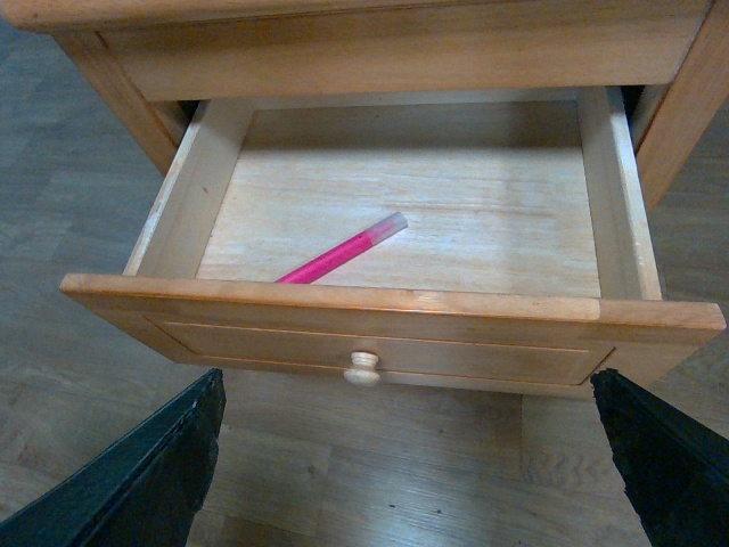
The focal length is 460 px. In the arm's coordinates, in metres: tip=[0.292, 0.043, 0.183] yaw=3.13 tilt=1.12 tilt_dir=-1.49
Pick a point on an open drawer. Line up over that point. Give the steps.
Open drawer: pixel (478, 354)
Spot straight below the gripper: (446, 540)
Offset right in the image: about 0.033 m
Offset up in the image: about 0.078 m
Image right, in the arm's axes = (cos(yaw), sin(yaw)) = (cos(3.13), sin(3.13)) = (-1.000, 0.012)
Image up, in the arm's axes = (-sin(yaw), cos(yaw)) = (-0.012, -1.000)
Move = offset right * image right + offset up * image up = 0.033 * (-1.000, 0.012) + 0.078 * (-0.012, -1.000) = (-0.034, -0.078) m
Target = tip + move = (0.292, 0.043) + (-0.034, -0.078) = (0.258, -0.035) m
Length of the move = sqrt((-0.034)^2 + (-0.078)^2) = 0.085 m
Lined up to begin with (within 0.02 m)? 0.085 >= 0.02, so no
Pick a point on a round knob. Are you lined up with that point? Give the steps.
Round knob: pixel (361, 366)
Spot straight below the gripper: (446, 540)
Offset right in the image: about -0.041 m
Offset up in the image: about 0.079 m
Image right, in the arm's axes = (cos(yaw), sin(yaw)) = (cos(3.13), sin(3.13)) = (-1.000, 0.012)
Image up, in the arm's axes = (-sin(yaw), cos(yaw)) = (-0.012, -1.000)
Move = offset right * image right + offset up * image up = -0.041 * (-1.000, 0.012) + 0.079 * (-0.012, -1.000) = (0.040, -0.079) m
Target = tip + move = (0.292, 0.043) + (0.040, -0.079) = (0.332, -0.036) m
Length of the move = sqrt(0.040^2 + (-0.079)^2) = 0.089 m
Lined up (within 0.02 m)? 0.089 >= 0.02, so no
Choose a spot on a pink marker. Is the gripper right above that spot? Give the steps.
Pink marker: pixel (338, 252)
Spot straight below the gripper: (446, 540)
Offset right in the image: about -0.066 m
Offset up in the image: about 0.188 m
Image right, in the arm's axes = (cos(yaw), sin(yaw)) = (cos(3.13), sin(3.13)) = (-1.000, 0.012)
Image up, in the arm's axes = (-sin(yaw), cos(yaw)) = (-0.012, -1.000)
Move = offset right * image right + offset up * image up = -0.066 * (-1.000, 0.012) + 0.188 * (-0.012, -1.000) = (0.064, -0.189) m
Target = tip + move = (0.292, 0.043) + (0.064, -0.189) = (0.356, -0.146) m
Length of the move = sqrt(0.064^2 + (-0.189)^2) = 0.200 m
Lined up (within 0.02 m)? 0.200 >= 0.02, so no
